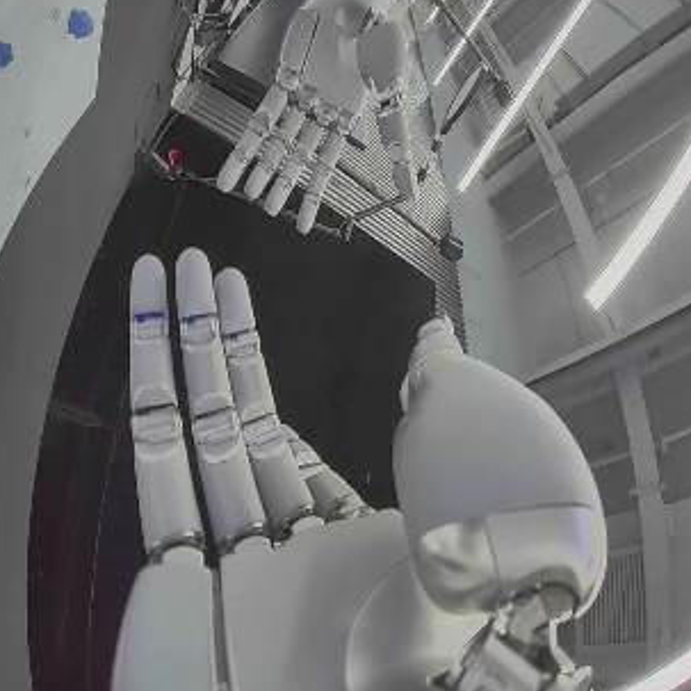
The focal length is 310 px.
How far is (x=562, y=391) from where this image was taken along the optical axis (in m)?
1.871

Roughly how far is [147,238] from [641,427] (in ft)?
8.338

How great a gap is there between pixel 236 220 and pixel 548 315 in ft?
8.717

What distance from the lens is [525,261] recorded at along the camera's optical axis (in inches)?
106.42

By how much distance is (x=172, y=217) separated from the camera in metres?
0.881

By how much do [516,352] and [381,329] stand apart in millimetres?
1799

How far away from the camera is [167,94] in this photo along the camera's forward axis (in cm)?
57.4

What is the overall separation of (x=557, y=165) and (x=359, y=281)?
7.204 ft

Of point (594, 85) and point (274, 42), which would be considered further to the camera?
point (594, 85)

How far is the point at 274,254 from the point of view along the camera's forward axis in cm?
105.2

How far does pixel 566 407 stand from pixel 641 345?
0.838 metres

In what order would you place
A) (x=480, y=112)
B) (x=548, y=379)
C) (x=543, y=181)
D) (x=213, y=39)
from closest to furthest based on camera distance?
(x=213, y=39) → (x=548, y=379) → (x=543, y=181) → (x=480, y=112)

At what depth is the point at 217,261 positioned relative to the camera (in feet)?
3.055

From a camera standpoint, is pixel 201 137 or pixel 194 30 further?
pixel 201 137

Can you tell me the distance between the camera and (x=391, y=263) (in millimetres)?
1363

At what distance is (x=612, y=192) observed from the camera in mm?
1968

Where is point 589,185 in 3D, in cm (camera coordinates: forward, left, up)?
(213.4, -225.9, 120.6)

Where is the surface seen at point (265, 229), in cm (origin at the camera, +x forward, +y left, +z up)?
(104.7, 28.8, 32.8)

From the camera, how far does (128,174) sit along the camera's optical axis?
54.1 cm

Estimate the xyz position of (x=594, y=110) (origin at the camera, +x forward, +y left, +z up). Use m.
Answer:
(2.006, -2.376, 1.852)

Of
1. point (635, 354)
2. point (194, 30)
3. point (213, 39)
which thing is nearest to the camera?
point (194, 30)

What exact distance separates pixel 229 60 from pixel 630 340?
2215 millimetres

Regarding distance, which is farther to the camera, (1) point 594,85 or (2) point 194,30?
(1) point 594,85
